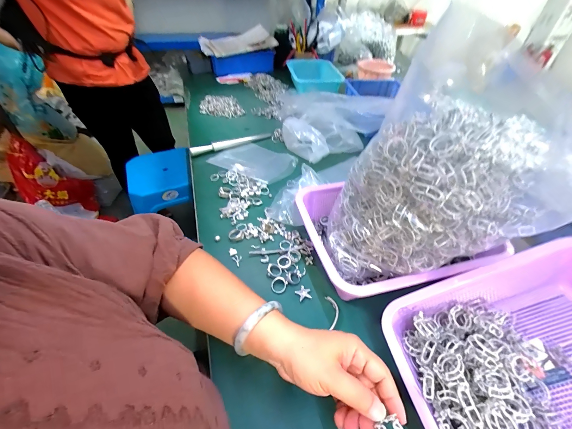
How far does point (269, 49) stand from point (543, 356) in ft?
4.148

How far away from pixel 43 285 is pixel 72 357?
0.048 meters

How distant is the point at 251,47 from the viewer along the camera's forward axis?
1.062 m

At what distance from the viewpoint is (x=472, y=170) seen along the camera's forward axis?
9.51 inches

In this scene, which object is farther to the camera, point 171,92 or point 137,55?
point 171,92

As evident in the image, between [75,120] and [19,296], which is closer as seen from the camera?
[19,296]

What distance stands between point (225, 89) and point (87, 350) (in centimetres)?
103.3

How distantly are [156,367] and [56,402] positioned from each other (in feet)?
0.211

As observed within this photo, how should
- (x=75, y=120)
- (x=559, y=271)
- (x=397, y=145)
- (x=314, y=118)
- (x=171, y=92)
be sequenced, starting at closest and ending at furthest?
(x=397, y=145)
(x=559, y=271)
(x=314, y=118)
(x=75, y=120)
(x=171, y=92)

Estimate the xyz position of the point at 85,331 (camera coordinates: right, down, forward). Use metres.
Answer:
(-0.134, 0.078, 0.173)

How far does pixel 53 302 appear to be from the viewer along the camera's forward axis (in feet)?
0.535

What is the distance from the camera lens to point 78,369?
0.516 ft

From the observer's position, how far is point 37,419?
134 mm

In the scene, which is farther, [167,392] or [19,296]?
[167,392]

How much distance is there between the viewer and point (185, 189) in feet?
3.198

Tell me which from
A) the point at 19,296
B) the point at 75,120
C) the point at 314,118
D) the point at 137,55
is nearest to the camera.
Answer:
the point at 19,296

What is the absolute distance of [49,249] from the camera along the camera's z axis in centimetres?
17.3

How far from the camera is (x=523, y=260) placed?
314 mm

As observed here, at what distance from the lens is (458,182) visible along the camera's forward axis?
249 millimetres

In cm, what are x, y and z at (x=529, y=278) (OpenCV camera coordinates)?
(31.4, 8.2, 33.2)

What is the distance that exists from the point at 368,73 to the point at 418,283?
92.6 cm

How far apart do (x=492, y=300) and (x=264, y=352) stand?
30.5 cm

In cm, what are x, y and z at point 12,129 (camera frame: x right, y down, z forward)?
(-111.9, -34.8, 105.4)
